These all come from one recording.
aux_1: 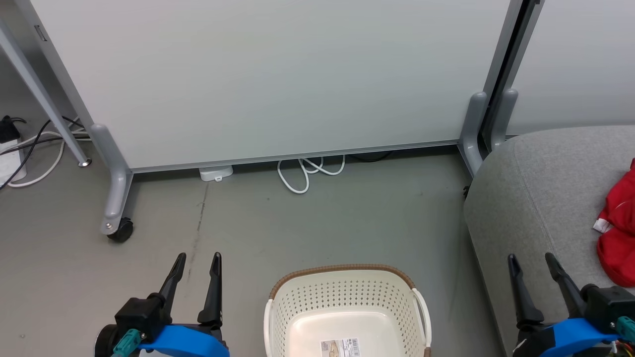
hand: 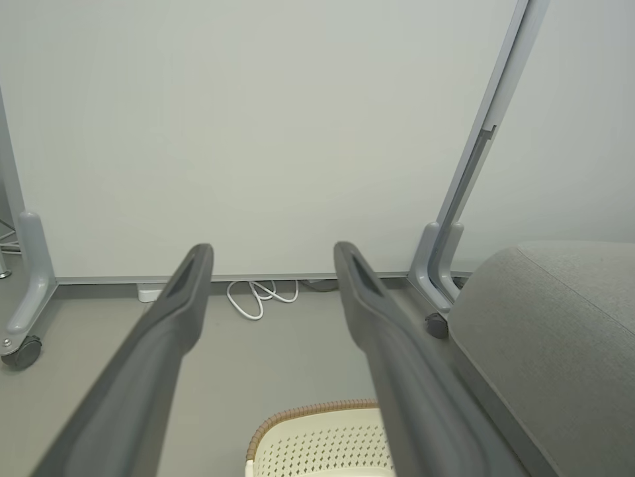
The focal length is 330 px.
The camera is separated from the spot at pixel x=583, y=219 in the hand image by 105cm.
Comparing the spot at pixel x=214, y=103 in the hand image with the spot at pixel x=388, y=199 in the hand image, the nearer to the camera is the spot at pixel x=214, y=103 in the hand image.
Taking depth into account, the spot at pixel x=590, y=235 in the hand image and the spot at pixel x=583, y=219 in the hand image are 9cm apart.
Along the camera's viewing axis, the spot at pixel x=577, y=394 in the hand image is 46cm out.
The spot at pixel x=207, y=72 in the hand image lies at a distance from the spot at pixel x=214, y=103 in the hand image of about 6cm.
